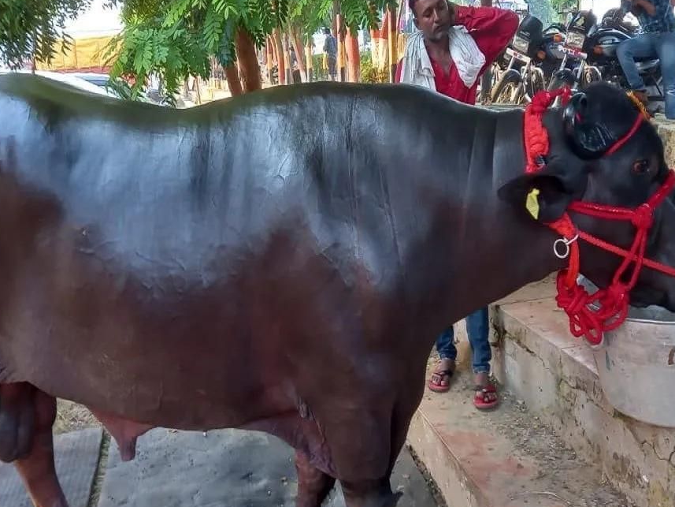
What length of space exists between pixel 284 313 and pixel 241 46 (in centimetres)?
143

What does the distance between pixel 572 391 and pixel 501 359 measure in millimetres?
608

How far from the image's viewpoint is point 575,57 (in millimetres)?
8925

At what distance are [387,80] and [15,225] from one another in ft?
35.2

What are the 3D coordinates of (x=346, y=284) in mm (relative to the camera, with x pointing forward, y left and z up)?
(1738, -20, -72)

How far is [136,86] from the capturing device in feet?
8.19

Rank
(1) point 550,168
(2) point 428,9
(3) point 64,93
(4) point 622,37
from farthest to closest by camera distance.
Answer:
1. (4) point 622,37
2. (2) point 428,9
3. (3) point 64,93
4. (1) point 550,168

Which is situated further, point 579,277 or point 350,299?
point 579,277

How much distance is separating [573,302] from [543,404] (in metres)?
1.32

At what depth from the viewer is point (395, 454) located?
207 cm

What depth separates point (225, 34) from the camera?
2.34m

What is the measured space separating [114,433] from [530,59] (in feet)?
30.0

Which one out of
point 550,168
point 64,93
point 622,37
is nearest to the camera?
point 550,168

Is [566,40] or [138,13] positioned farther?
[566,40]

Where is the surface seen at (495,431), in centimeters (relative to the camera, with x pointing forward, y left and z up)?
(311, -65, -74)

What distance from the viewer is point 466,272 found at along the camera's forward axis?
186 centimetres

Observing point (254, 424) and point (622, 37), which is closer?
point (254, 424)

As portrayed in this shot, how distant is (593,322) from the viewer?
1.97 meters

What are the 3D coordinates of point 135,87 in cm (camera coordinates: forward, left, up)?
(251, 69, 56)

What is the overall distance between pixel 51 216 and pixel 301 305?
68 centimetres

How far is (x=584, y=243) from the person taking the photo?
1.82 meters

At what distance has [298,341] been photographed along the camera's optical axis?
1818 millimetres

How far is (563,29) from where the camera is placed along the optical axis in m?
10.1
